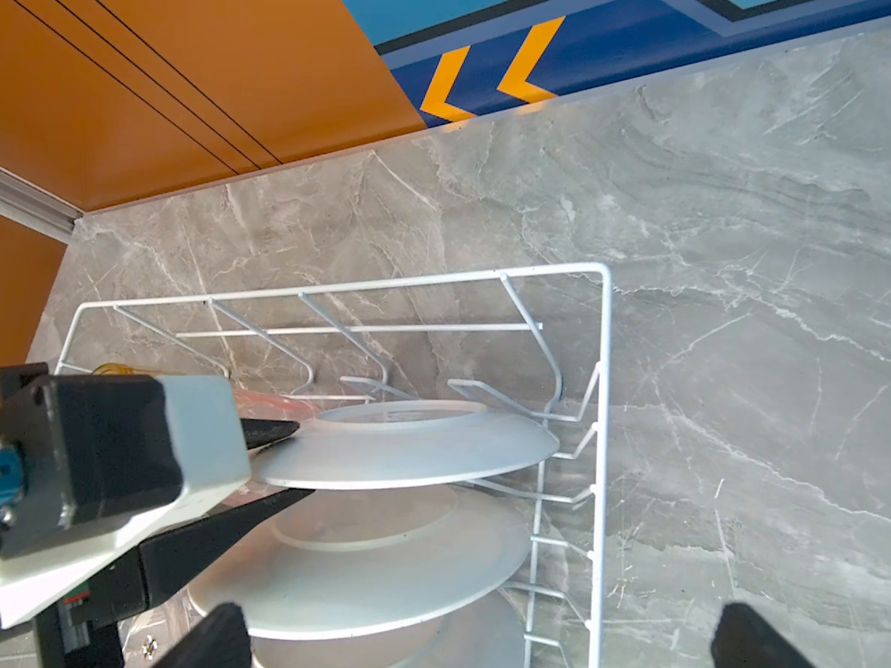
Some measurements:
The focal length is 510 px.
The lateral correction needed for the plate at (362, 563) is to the left.
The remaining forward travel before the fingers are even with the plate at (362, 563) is 0.10 m.
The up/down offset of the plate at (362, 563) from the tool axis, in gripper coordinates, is 0.10 m down.
